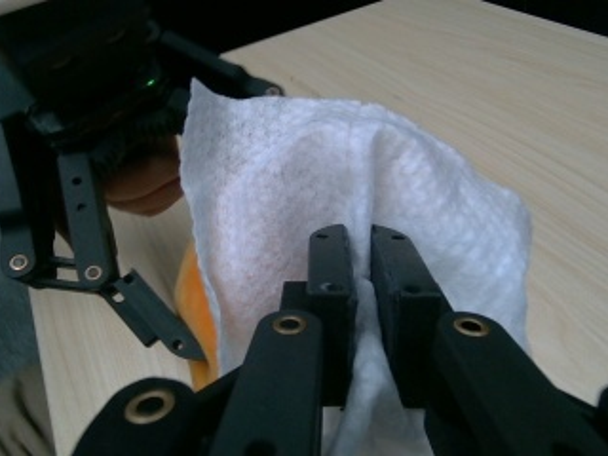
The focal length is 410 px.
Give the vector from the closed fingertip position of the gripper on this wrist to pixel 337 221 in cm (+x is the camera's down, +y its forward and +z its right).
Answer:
(-0.8, 0.8, -0.2)

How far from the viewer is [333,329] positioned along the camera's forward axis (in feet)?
0.245

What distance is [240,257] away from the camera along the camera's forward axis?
0.388 feet

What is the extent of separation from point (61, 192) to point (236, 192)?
7.8 cm

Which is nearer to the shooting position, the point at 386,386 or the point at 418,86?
the point at 386,386

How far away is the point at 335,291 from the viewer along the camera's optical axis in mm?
74

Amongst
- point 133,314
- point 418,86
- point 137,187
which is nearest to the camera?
point 133,314

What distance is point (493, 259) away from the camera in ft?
0.394

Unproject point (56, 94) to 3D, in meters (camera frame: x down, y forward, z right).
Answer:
(-0.043, 0.134, -0.079)

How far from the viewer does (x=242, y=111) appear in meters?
0.137

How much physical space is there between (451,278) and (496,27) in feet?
1.620

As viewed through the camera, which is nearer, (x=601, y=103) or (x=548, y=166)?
(x=548, y=166)

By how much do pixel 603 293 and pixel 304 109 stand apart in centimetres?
20.5

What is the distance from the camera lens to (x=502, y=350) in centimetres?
6.0

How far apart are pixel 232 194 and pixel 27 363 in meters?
1.160

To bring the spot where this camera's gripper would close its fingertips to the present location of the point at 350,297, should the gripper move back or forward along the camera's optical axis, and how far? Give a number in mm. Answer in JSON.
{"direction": "back", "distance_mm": 38}

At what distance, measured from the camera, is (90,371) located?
0.231m

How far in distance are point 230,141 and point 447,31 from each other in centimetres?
46.7

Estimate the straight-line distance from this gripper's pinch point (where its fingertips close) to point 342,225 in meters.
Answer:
0.007

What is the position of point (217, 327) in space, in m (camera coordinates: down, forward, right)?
(0.029, 0.120, -0.025)

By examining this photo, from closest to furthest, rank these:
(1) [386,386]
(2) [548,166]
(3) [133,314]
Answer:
1. (1) [386,386]
2. (3) [133,314]
3. (2) [548,166]

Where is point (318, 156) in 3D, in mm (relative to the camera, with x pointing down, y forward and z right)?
(-21, 125, 4)

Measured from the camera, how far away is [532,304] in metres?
0.228

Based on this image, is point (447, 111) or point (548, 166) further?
point (447, 111)

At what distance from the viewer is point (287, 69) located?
467 mm

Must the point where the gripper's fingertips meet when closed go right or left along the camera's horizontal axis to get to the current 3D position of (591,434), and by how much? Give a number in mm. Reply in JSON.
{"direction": "right", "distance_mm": 20}

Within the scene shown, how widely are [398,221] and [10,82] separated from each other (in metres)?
0.140
